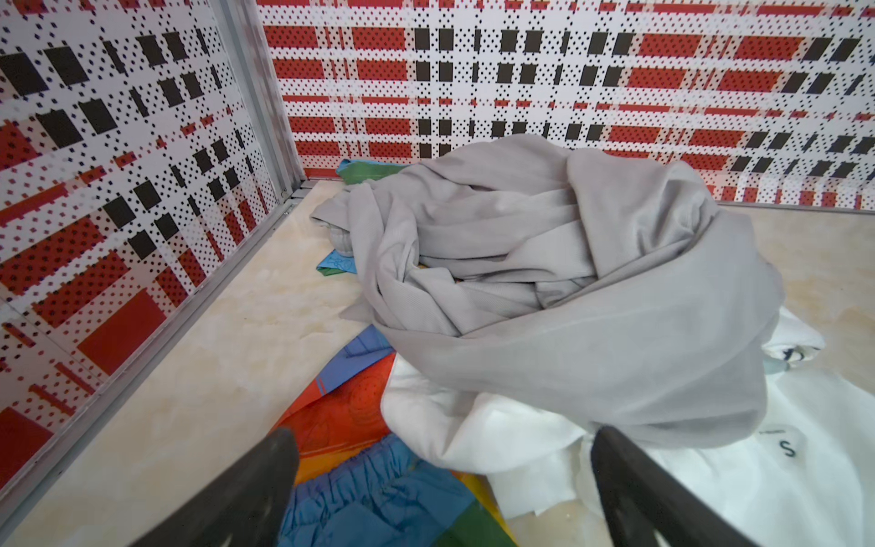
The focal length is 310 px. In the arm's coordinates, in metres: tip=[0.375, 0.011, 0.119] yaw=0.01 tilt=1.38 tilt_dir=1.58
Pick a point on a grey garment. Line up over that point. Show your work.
Grey garment: at (544, 265)
Where the gripper would land: (445, 537)
Offset right in the image ≈ 0.060 m
Offset up in the image ≈ 0.097 m
Image right, in the arm's axes = (cos(yaw), sin(yaw)) = (cos(0.01), sin(0.01)) = (1.000, 0.010)
Image up, in the arm's axes = (-sin(yaw), cos(yaw)) = (-0.010, 1.000)
Move = offset right × image right + offset up × image up = 0.060 × (1.000, 0.010) + 0.097 × (-0.010, 1.000) = (0.059, 0.098) m
Goal = tip + move = (0.375, 0.011) + (0.059, 0.098) = (0.434, 0.109) m
Distance to move = √(0.059² + 0.098²) = 0.114 m
Lined up already (within 0.02 m)? 0.114 ≥ 0.02, so no
